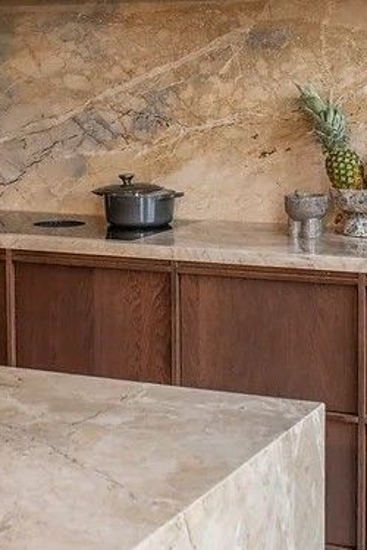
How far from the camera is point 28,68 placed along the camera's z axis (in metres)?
4.10

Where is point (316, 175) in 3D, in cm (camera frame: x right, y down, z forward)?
(44, -33, 368)

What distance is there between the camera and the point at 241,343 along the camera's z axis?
3.28m

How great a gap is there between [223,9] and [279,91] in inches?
13.6

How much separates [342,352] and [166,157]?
1104 mm

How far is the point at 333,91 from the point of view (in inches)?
142

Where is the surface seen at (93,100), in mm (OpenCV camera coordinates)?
(-324, -624, 4000)

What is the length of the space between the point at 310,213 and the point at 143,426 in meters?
1.81

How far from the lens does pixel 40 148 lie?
13.5 ft

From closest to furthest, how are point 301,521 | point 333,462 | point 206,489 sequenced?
point 206,489
point 301,521
point 333,462

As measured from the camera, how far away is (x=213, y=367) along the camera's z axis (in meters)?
3.33

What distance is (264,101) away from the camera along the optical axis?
12.2 ft

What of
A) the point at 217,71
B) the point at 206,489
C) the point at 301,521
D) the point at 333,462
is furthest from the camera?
the point at 217,71

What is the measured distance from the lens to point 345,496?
3215 millimetres

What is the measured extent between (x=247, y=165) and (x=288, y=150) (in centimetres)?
16

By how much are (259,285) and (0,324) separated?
2.96 ft

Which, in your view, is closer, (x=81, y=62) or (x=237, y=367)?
(x=237, y=367)

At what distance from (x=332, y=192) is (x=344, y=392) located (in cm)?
69

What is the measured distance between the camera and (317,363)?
10.5 feet

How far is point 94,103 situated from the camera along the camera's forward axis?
157 inches

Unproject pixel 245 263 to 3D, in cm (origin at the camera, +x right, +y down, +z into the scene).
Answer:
(18, -3, 322)

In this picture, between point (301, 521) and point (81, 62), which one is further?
point (81, 62)

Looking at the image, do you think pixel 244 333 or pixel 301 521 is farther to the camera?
pixel 244 333
